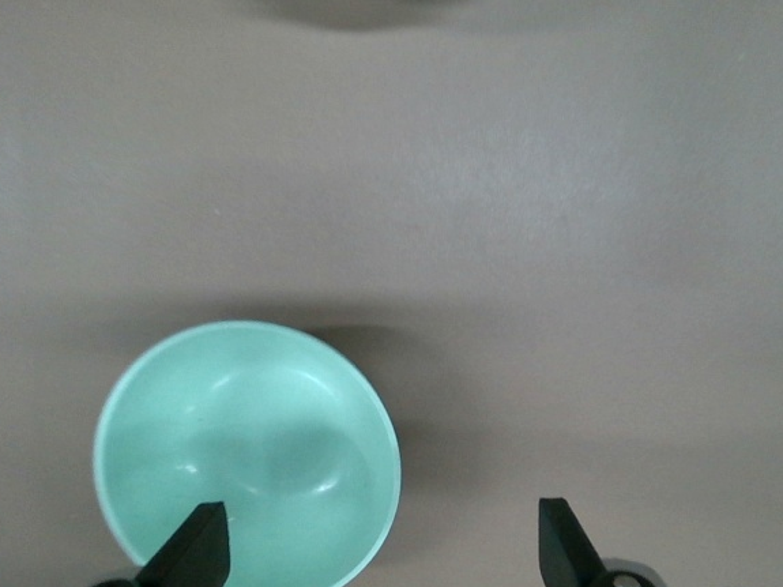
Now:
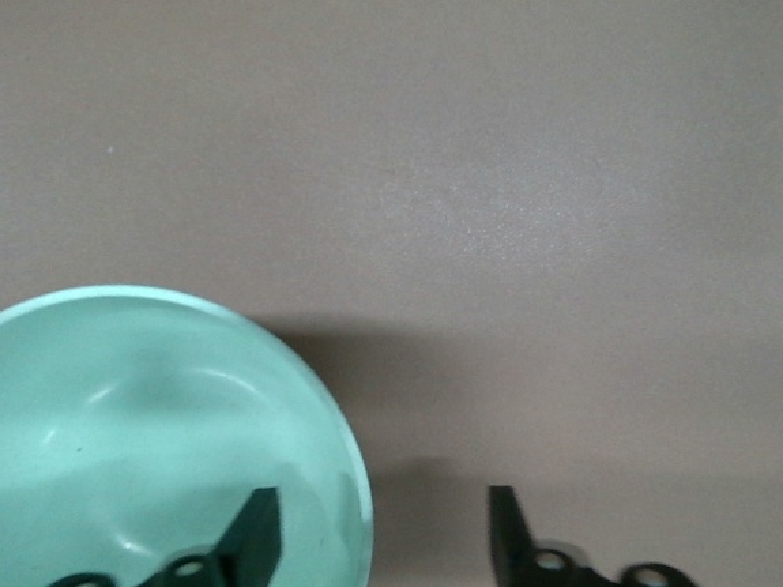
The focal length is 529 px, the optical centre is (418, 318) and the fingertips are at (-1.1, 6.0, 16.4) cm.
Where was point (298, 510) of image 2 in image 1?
[348, 462]
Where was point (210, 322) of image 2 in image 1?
[292, 341]
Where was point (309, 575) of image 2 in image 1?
[355, 506]
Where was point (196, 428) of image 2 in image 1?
[278, 406]
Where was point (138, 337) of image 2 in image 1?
[243, 349]
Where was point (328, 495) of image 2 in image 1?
[370, 453]
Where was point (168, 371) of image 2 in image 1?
[261, 368]
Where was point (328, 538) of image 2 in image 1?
[369, 482]
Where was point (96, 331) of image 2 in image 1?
[219, 344]
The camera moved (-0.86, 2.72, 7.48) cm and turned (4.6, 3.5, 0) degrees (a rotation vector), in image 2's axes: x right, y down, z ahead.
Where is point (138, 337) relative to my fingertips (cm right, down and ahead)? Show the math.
Match in image 1: (243, 349)
Lens distortion: small
Without the rotation = (243, 349) rotated by (-4.6, -3.5, 0) degrees = (205, 393)
Disparity in x = 205 - 138 = 67 px
Pixels from centre = 205 - 418 = -213 px
Depth = (focal length * move right - pixels from centre * move ahead) / disparity = (529 * (-0.86) - (-213) * 7.48) / 67 = (-454.94 - (-1593.24)) / 67 = 1138.3 / 67 = 17.0 cm
Right of the camera = (x - centre x) * depth / focal length = (138 - 418) * 17.0 / 529 = -9.0 cm
Down from the camera = (y - centre y) * depth / focal length = (337 - 318) * 17.0 / 529 = 0.6 cm
Offset = (right, down, depth) - fingertips = (-9.0, 0.6, 17.0) - (-1.1, 6.0, 16.4) = (-7.9, -5.4, 0.6) cm
Between the fingers? no
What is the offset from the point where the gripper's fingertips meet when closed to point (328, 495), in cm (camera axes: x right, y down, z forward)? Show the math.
Match in image 1: (370, 453)
Lens distortion: small
Without the rotation = (370, 453) rotated by (-4.6, -3.5, 0) degrees = (336, 501)
Disparity in x = 336 - 328 = 8 px, too small to triangulate
Estimated depth ≈ 18.2 cm
Right of the camera = (x - centre x) * depth / focal length = (328 - 418) * 18.2 / 529 = -3.1 cm
Down from the camera = (y - centre y) * depth / focal length = (495 - 318) * 18.2 / 529 = 6.1 cm
Offset = (right, down, depth) - fingertips = (-3.1, 6.1, 18.2) - (-1.1, 6.0, 16.4) = (-2.0, 0.1, 1.8) cm
Between the fingers? no
